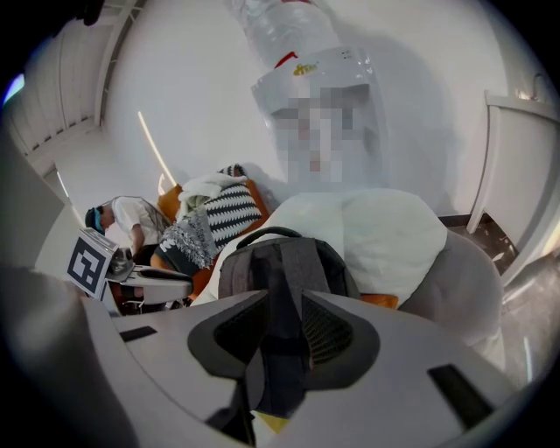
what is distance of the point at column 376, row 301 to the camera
approx. 0.225m
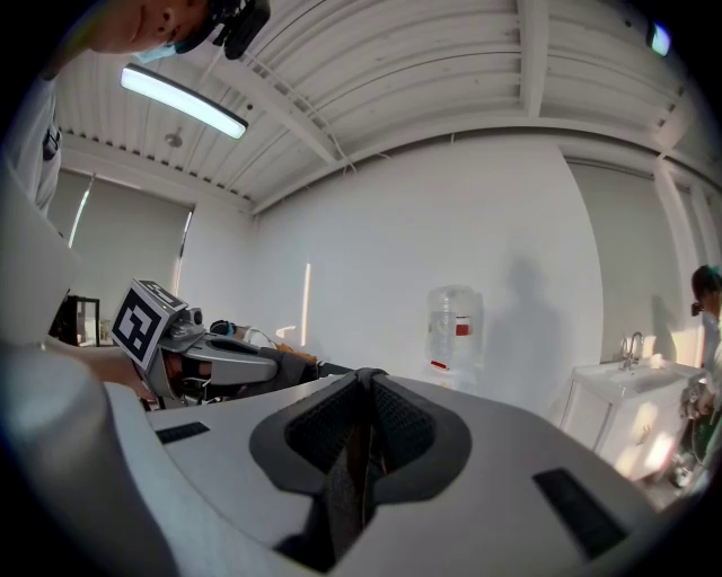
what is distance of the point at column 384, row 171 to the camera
approx. 1.440m
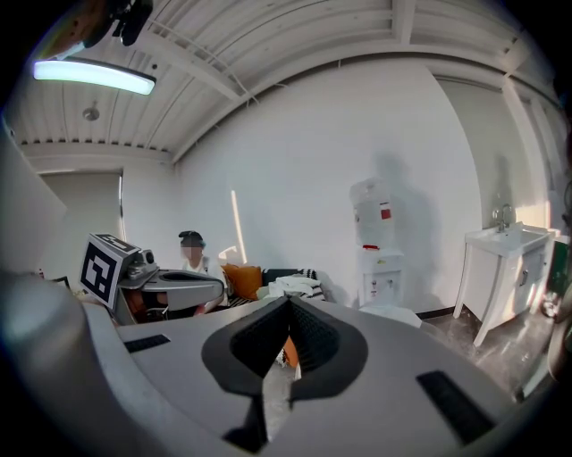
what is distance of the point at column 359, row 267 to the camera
approx. 0.770m
